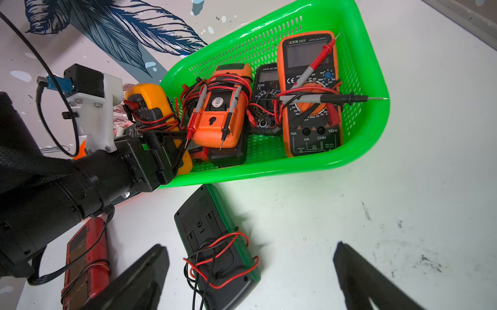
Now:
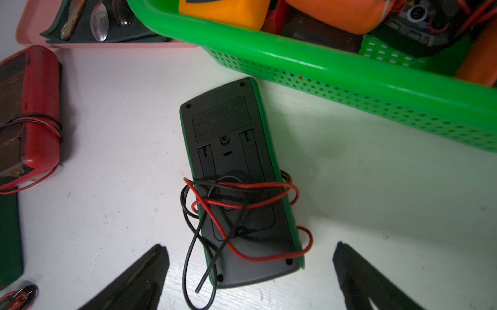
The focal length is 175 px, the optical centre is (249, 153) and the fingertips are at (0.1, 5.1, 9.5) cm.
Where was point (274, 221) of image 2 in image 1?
[233, 258]
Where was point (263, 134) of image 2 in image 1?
[217, 211]
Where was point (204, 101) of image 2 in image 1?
[185, 207]
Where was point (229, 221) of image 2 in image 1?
[211, 272]
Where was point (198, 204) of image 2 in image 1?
[192, 269]
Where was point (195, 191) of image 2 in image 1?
[190, 262]
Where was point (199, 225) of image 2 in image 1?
[195, 283]
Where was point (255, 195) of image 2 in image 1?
[220, 247]
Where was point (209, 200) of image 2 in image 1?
[197, 263]
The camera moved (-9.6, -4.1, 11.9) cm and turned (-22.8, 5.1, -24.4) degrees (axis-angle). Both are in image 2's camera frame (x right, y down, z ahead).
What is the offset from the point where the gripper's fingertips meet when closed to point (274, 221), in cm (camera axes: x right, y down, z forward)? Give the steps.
Match in image 1: (233, 258)
Lens distortion: small
Corrected for the turn = (233, 258) rotated by (22.8, -5.1, 24.4) degrees = (196, 164)
Disparity in x = 196 − 274 = -78 px
Pixels from centre = 196 − 249 = -53 px
Depth = (focal length × move right − pixels from centre × move ahead) ÷ disparity = (175 × (-9.6) − (-53) × 11.9) ÷ (-78) = (-1680 − (-630.7)) ÷ (-78) = -1049.3 ÷ (-78) = 13.5 cm
Right of the camera ≈ 2.0 cm
Down from the camera ≈ 4.9 cm
Offset = (right, down, depth) − fingertips = (2.0, 4.9, 13.5) − (0.1, 5.1, 9.5) = (1.9, -0.2, 4.0) cm
Between the fingers? no
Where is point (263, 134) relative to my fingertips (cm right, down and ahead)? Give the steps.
Match in image 1: (217, 211)
Lens distortion: small
Corrected for the turn = (217, 211) rotated by (22.8, -5.1, 24.4) degrees = (196, 120)
Disparity in x = 196 − 263 = -67 px
Pixels from centre = 196 − 249 = -53 px
Depth = (focal length × move right − pixels from centre × move ahead) ÷ disparity = (175 × (-9.6) − (-53) × 11.9) ÷ (-67) = (-1680 − (-630.7)) ÷ (-67) = -1049.3 ÷ (-67) = 15.7 cm
Right of the camera ≈ 1.3 cm
Down from the camera ≈ -1.5 cm
Offset = (right, down, depth) − fingertips = (1.3, -1.5, 15.7) − (0.1, 5.1, 9.5) = (1.2, -6.6, 6.2) cm
Between the fingers? no
